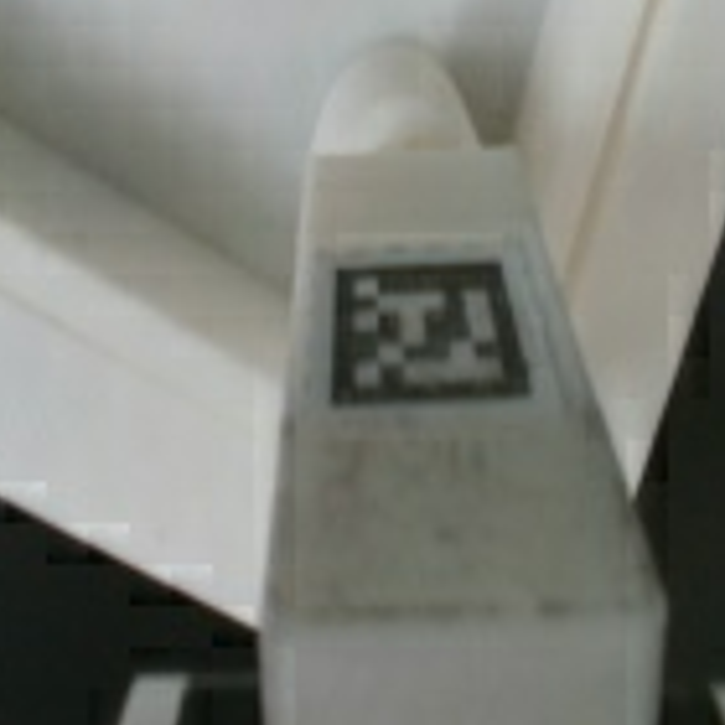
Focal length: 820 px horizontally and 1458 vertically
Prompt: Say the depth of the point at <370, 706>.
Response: approximately 6.4 centimeters

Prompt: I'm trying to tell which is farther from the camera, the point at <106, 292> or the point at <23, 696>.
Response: the point at <23, 696>

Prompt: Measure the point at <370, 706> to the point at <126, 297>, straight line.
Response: approximately 8.4 centimeters

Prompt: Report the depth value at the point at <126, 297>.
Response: approximately 13.6 centimeters

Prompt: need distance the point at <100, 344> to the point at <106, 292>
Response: approximately 0.5 centimeters

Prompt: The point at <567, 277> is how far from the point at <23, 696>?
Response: approximately 12.8 centimeters

